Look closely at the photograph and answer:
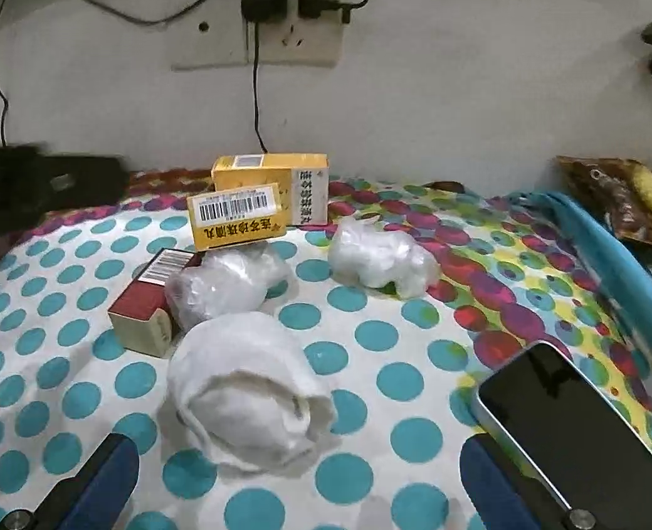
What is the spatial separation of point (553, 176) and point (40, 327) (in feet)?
1.59

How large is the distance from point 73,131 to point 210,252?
0.36 m

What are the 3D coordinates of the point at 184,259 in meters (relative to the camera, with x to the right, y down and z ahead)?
(-0.083, -0.005, 0.217)

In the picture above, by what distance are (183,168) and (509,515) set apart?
0.43 meters

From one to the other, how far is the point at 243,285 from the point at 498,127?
11.90 inches

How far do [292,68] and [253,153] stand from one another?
0.10 metres

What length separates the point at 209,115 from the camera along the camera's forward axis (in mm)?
378

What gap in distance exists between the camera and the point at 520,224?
0.34 metres

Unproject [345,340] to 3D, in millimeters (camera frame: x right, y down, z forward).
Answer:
(11, 41, 211)

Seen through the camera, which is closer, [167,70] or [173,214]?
[173,214]

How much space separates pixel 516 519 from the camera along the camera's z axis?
0.07 metres

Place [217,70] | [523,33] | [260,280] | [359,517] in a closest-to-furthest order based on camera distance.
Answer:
[359,517], [260,280], [523,33], [217,70]

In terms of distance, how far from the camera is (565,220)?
1.075 ft

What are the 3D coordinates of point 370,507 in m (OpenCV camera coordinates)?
(0.020, 0.097, 0.134)

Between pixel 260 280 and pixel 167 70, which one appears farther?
pixel 167 70

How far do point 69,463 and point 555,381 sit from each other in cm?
25.4

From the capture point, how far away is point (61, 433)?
147 mm

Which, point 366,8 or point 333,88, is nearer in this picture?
point 366,8

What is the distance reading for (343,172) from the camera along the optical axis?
40.0 centimetres

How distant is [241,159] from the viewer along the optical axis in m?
0.29

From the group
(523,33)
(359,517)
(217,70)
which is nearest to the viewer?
(359,517)

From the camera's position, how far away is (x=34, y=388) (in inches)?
6.55

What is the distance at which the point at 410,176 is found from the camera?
1.291 feet
